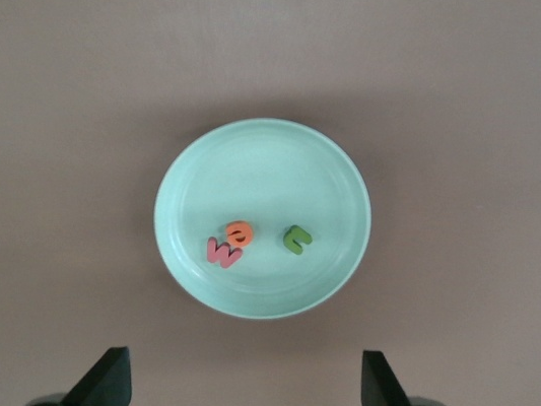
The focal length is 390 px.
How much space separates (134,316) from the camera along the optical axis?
42.1 cm

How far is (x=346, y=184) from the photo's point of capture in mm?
367

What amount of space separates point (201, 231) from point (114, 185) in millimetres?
93

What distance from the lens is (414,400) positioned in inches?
18.48

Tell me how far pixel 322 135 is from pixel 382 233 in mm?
128

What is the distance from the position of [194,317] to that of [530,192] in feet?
1.22

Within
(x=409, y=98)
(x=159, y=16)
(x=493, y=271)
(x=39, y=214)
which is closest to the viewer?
(x=159, y=16)

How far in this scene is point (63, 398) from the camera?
0.370 ft

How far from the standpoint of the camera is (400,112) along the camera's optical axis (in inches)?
14.16

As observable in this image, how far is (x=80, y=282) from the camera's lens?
0.41 meters

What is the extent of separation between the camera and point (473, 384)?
46.5 cm

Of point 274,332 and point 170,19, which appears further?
point 274,332

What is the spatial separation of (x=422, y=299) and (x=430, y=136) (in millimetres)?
179

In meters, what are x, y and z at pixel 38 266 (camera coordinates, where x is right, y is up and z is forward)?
(-0.238, -0.065, 0.399)

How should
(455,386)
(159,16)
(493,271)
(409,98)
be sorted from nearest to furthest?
(159,16), (409,98), (493,271), (455,386)

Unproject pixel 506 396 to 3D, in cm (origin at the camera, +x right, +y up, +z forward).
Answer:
(29.4, -24.0, 47.2)

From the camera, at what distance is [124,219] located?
38.6 cm

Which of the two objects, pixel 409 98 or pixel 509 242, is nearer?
pixel 409 98

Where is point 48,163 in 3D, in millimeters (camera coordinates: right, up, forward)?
(-206, 36, 366)

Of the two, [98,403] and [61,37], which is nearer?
[98,403]

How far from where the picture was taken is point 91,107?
1.152ft

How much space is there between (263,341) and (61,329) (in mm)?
221

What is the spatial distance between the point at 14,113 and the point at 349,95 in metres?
0.30
